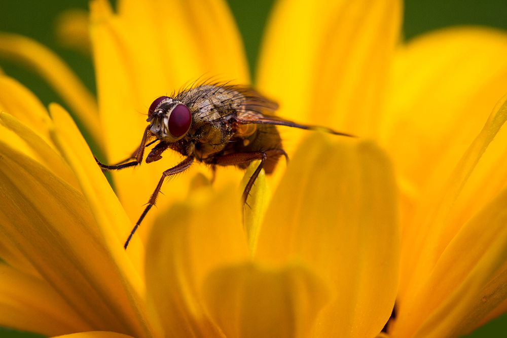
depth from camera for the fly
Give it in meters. 0.036 m
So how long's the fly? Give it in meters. 0.011 m
